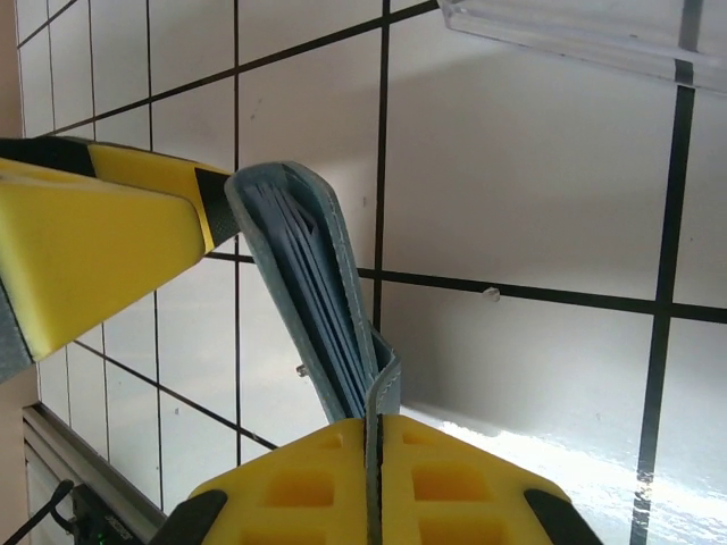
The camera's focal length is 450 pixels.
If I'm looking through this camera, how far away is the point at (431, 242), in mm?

Its depth is about 169 millimetres.

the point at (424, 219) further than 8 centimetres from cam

Yes.

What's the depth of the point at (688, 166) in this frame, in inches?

Its depth is about 4.6 inches.

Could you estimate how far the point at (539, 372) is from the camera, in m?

I'd estimate 0.146 metres.

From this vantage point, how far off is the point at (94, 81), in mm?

Around 358 millimetres.

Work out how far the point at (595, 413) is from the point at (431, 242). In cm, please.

Somewhere around 7.9 centimetres.

